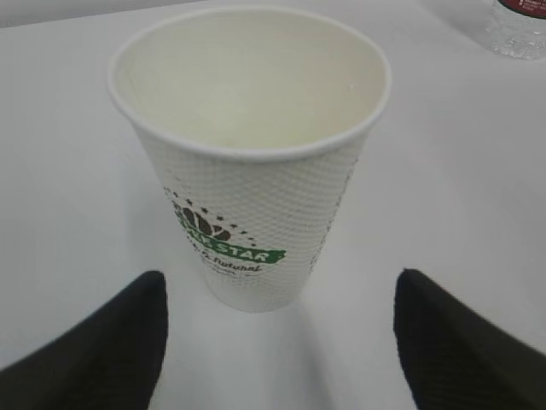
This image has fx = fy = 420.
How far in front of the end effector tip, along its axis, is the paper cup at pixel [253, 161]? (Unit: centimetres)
0.5 centimeters
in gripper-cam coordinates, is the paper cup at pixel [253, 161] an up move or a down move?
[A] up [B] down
[A] up
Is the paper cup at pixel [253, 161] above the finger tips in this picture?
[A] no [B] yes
[B] yes
